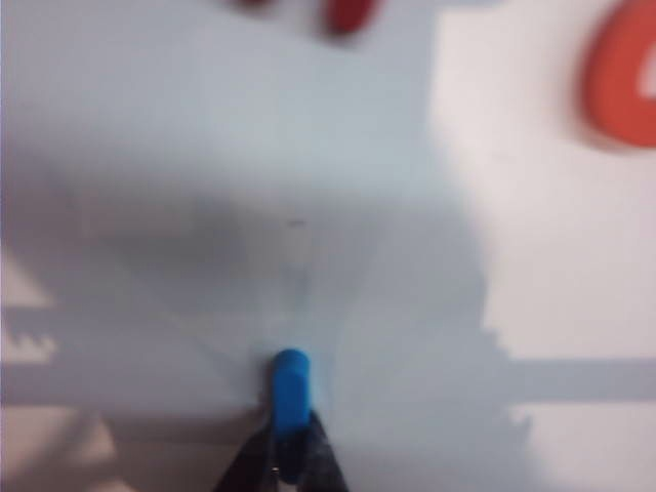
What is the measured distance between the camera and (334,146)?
69mm

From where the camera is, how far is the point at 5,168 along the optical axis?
0.227ft

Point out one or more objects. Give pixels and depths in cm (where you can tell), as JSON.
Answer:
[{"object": "blue bar", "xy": [291, 402], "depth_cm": 8.5}, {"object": "dark red letter", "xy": [347, 15], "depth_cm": 6.2}, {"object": "orange ring", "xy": [621, 76]}]

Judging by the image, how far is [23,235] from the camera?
74 mm

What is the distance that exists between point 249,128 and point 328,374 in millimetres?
47

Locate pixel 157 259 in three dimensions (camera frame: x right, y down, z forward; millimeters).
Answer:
(-29, 2, 76)

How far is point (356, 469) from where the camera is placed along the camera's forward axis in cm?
9.9

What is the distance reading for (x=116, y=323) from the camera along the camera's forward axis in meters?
0.081

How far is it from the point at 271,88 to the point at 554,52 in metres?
0.040

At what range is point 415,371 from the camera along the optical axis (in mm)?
88

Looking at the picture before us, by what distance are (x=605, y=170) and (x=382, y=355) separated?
0.157 ft

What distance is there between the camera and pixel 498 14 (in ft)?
0.205

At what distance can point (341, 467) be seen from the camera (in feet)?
0.324

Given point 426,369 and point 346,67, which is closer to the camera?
point 346,67

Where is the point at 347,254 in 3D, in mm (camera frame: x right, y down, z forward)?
(2, 2, 77)
